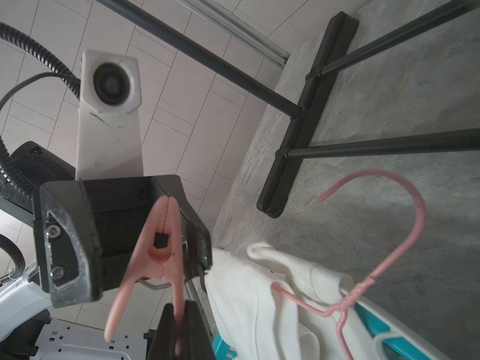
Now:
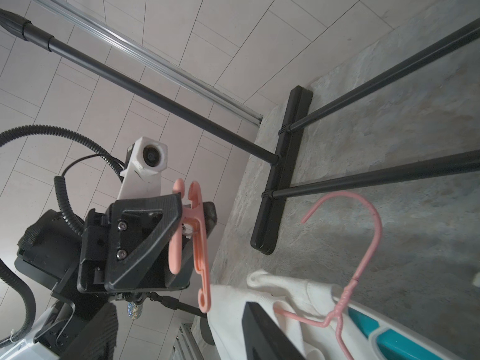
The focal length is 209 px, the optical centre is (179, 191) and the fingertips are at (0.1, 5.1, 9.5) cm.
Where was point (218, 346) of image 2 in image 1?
[211, 303]
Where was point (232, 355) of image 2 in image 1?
[225, 319]
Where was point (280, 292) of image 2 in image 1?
[281, 269]
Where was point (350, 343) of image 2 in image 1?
[351, 338]
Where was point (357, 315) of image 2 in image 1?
[365, 312]
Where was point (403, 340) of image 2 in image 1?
[413, 349]
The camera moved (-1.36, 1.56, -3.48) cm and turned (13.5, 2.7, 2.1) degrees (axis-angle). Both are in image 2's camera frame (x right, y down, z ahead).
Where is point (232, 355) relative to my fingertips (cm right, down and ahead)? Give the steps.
Same point in image 1: (225, 319)
Lens distortion: small
With the camera's turn undone = (225, 319) rotated by (-13.5, -2.7, -2.1) degrees = (229, 396)
Disparity in y = 396 - 355 = 41 px
Pixels from centre = 396 - 191 = 205 px
Depth = (focal length × move down - pixels from centre × move ahead) / disparity = (209 × 1.56 - 205 × (-3.48)) / 41 = (326.04 - (-713.4)) / 41 = 1039.44 / 41 = 25.4 cm
Right of the camera ≈ 6.5 cm
Down from the camera ≈ 18.5 cm
Offset = (right, down, depth) - fingertips = (6.5, 18.5, 25.4) - (0.1, 5.1, 9.5) = (6.4, 13.4, 15.9) cm
Between the fingers? no
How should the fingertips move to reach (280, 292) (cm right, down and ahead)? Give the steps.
Same point in image 1: (281, 269)
Lens distortion: small
With the camera's turn undone = (281, 269) rotated by (-13.5, -2.7, -2.1) degrees = (285, 325)
Disparity in y = 325 - 292 = 33 px
Pixels from centre = 325 - 191 = 134 px
Depth = (focal length × move down - pixels from centre × move ahead) / disparity = (209 × 1.56 - 134 × (-3.48)) / 33 = (326.04 - (-466.32)) / 33 = 792.36 / 33 = 24.0 cm
Right of the camera ≈ 11.6 cm
Down from the camera ≈ 10.8 cm
Offset = (right, down, depth) - fingertips = (11.6, 10.8, 24.0) - (0.1, 5.1, 9.5) = (11.5, 5.7, 14.5) cm
Between the fingers? no
